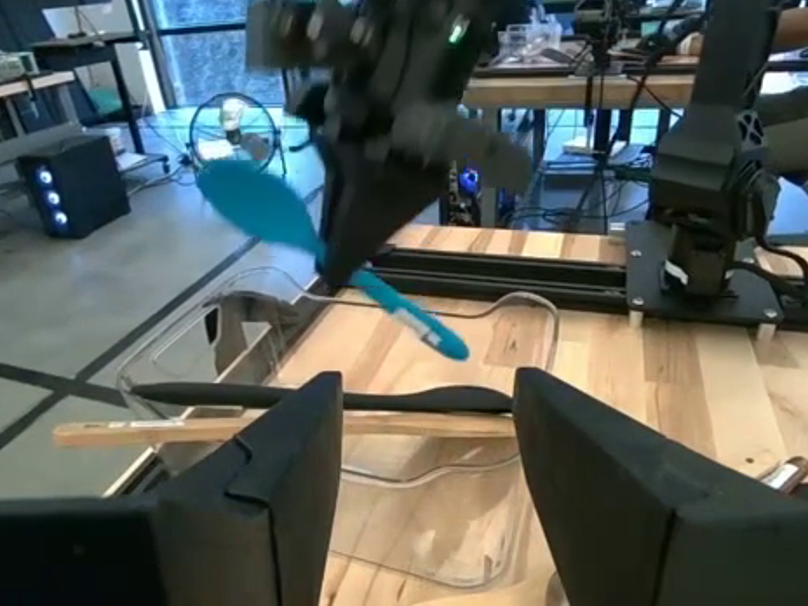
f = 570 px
**Forward gap along the approach axis between gripper tips and the blue spoon near [279, 222]? Report lengths in millimeters. No need to be exact.**
194

**Does reaching the blue spoon near [279, 222] mean moving the hand left or right?**
left

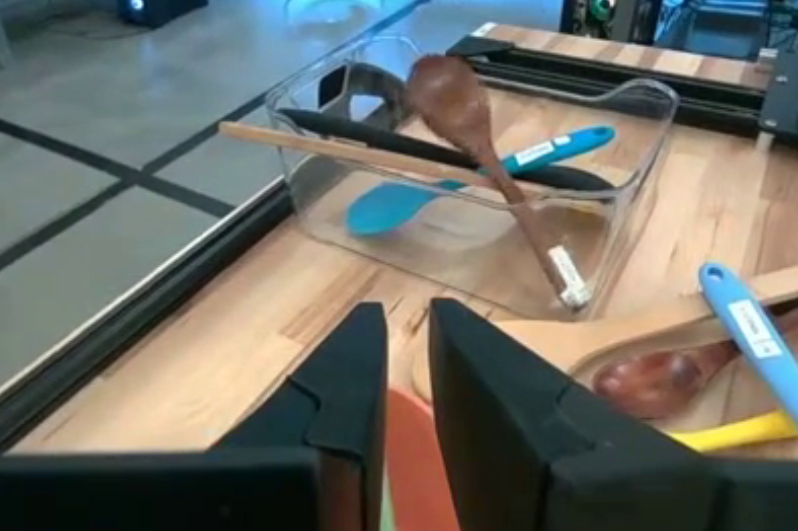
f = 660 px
**Forward gap along the approach axis between gripper tips and the wooden spoon near [454, 104]? Report lengths in millimeters. No need to be exact.**
357

**Does reaching the wooden spoon near [454, 104] mean moving the hand left or right?**
right

